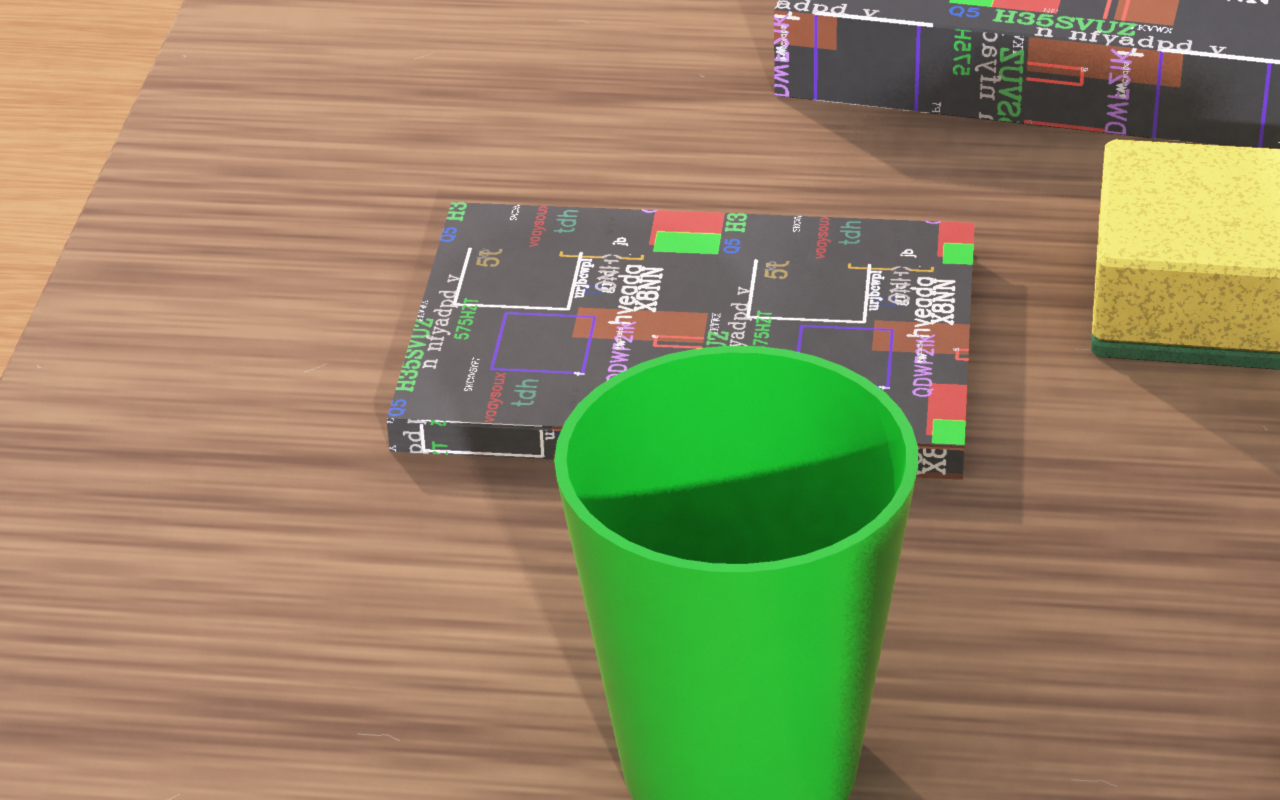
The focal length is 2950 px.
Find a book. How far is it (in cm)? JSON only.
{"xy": [670, 289], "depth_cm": 97.0}
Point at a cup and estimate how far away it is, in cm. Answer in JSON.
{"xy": [737, 635], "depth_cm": 72.5}
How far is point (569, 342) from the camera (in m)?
0.949
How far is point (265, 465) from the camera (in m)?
0.923
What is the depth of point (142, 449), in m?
0.931
